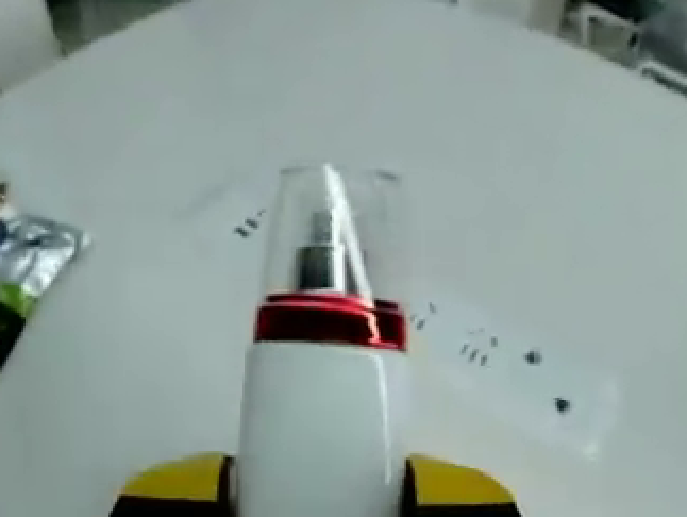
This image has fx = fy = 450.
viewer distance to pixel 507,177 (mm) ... 347
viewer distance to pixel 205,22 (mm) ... 577
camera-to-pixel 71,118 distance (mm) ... 406
